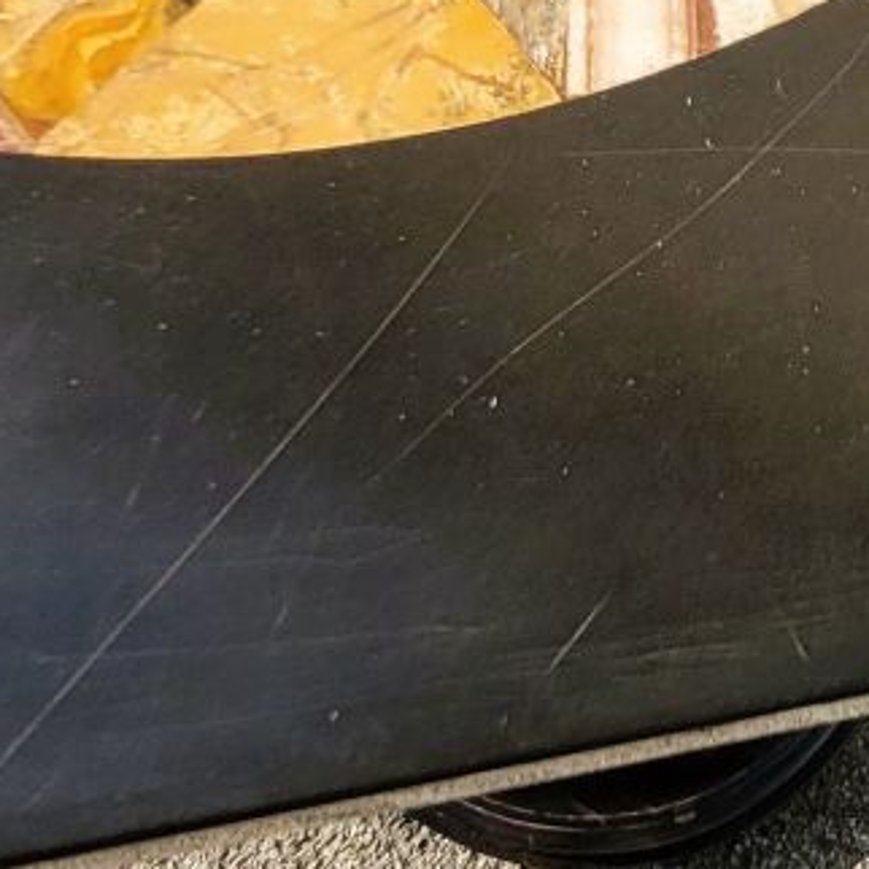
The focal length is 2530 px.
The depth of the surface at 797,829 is 31in.
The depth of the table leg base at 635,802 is 29in.
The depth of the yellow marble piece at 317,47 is 20in.
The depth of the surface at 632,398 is 20in.
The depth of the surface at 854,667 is 19in.
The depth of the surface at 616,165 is 20in.
